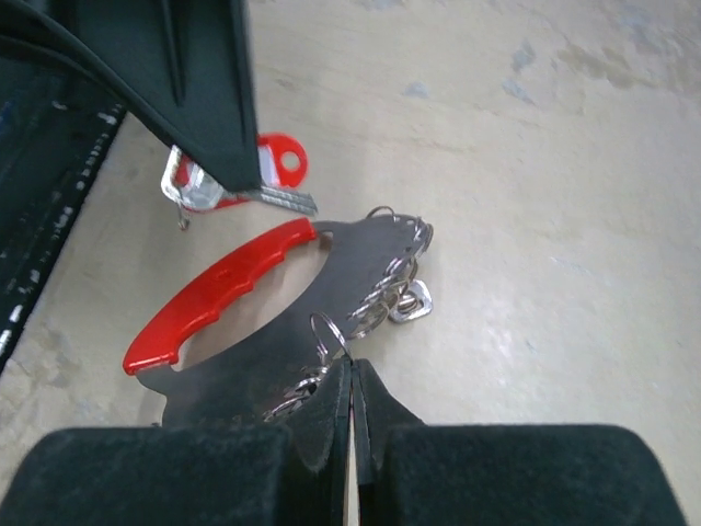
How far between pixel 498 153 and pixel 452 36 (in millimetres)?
121

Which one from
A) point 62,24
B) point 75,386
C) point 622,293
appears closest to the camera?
point 62,24

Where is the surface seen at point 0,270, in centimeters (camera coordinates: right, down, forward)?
(-16.9, 0.3, 23.0)

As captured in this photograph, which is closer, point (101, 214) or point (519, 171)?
point (101, 214)

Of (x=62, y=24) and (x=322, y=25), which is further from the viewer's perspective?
(x=322, y=25)

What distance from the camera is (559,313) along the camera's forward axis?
237 millimetres

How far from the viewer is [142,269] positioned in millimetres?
238

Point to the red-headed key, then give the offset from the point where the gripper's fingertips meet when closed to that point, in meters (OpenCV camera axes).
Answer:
(271, 173), offset (-0.028, -0.059, 0.020)

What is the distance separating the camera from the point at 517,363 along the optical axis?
0.22m

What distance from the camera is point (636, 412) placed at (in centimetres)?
21.2

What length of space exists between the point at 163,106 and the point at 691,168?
312 millimetres

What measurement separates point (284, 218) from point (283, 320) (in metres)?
0.09

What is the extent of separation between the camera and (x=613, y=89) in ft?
1.10

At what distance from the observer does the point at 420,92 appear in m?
0.32

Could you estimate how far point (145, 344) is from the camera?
183mm

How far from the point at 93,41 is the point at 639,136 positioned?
31.5cm

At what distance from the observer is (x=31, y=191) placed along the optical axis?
25.6 centimetres

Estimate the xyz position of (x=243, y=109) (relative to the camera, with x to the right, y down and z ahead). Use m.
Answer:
(-0.036, -0.051, 0.160)
